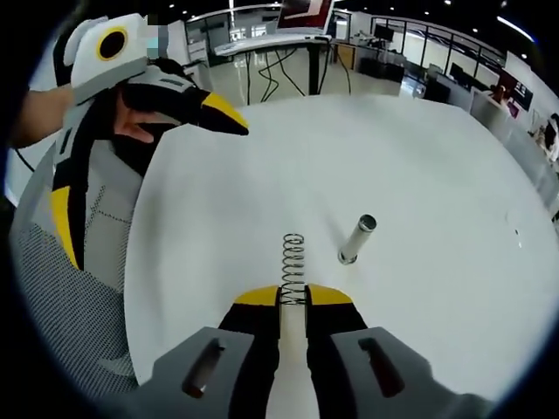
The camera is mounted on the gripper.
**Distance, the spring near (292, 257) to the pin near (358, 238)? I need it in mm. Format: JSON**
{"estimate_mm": 63}

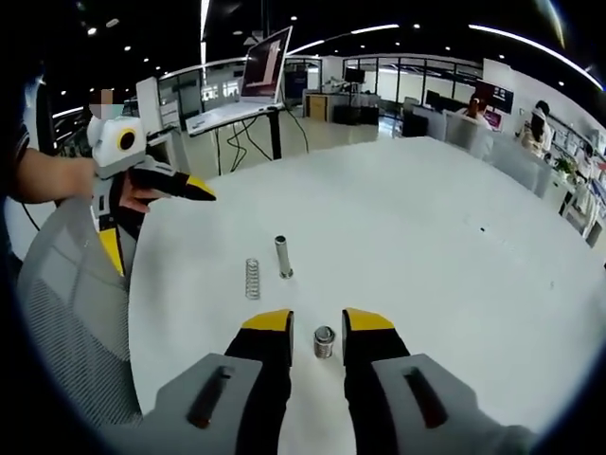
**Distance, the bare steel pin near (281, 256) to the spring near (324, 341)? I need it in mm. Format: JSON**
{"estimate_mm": 107}

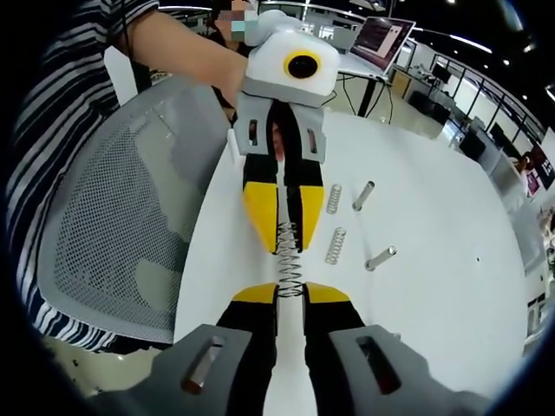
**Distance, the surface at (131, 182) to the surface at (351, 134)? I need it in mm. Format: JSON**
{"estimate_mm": 467}

